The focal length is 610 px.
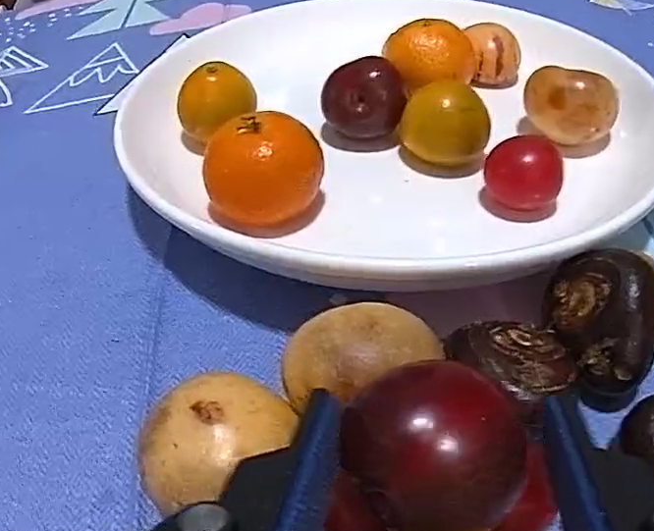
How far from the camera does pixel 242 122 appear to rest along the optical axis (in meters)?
0.215

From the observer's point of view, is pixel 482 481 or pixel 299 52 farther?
pixel 299 52

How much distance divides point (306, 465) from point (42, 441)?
12.6cm

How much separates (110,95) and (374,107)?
0.191 metres

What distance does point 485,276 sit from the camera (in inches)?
6.97

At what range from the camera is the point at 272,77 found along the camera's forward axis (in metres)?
0.328

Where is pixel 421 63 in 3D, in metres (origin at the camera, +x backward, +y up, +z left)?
(-0.277, 0.097, -0.043)

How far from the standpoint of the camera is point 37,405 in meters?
0.189

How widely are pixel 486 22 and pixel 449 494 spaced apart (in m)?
0.312

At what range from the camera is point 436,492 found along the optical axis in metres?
0.106

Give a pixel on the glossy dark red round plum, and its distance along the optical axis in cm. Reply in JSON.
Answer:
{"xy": [435, 451], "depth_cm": 10.7}

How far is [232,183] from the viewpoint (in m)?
0.212

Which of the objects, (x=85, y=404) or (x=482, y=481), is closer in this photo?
(x=482, y=481)

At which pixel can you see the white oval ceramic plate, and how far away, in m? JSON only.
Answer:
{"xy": [607, 231], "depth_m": 0.177}

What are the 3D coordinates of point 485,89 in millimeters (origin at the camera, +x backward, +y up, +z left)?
(-313, 97, -85)

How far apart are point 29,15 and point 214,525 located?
56.5 centimetres

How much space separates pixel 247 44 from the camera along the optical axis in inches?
13.10

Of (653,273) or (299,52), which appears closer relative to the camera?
(653,273)

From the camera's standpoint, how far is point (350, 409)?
120 mm
